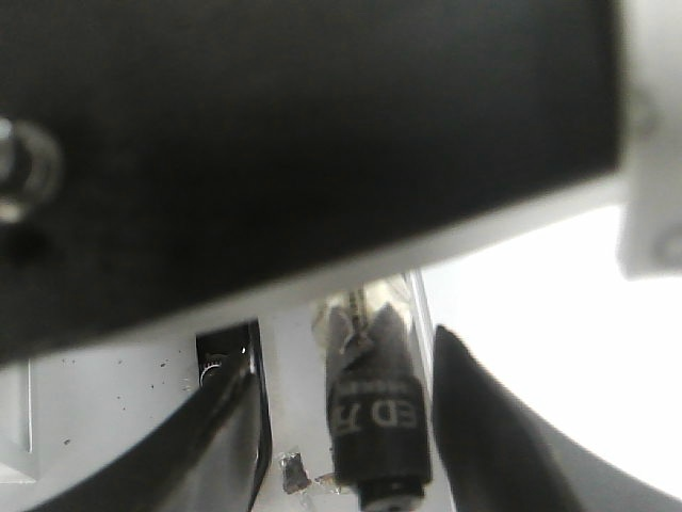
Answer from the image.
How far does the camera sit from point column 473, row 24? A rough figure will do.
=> Approximately 0.06 metres.
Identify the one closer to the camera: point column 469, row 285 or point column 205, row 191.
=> Point column 205, row 191.
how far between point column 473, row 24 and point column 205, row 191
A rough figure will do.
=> Approximately 0.04 metres.
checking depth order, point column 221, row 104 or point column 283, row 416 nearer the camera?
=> Point column 221, row 104.
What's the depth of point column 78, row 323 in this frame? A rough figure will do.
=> Approximately 0.08 metres.
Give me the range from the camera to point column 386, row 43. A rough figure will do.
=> Approximately 0.07 metres.
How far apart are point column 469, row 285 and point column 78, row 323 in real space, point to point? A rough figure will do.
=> Approximately 0.35 metres.
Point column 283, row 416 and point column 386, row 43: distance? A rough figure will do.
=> Approximately 1.09 metres.
